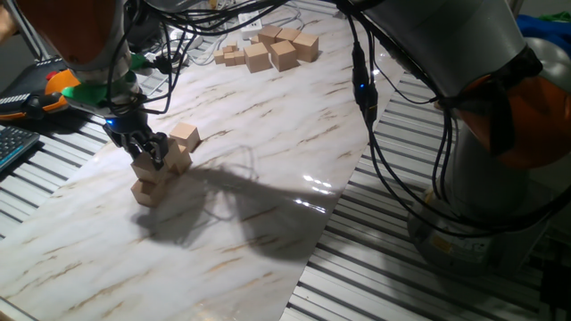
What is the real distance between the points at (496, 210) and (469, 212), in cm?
4.0
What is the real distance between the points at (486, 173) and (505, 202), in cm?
5.3
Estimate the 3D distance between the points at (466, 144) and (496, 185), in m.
0.080
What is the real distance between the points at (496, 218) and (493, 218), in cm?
0.4
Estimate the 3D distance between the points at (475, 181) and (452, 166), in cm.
4.4
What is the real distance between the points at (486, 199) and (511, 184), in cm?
4.5
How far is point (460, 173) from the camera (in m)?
0.674
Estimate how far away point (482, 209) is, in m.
0.658
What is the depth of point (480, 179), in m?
0.657
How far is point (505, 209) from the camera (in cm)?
64.8
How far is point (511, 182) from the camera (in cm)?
64.7
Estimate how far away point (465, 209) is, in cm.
67.5
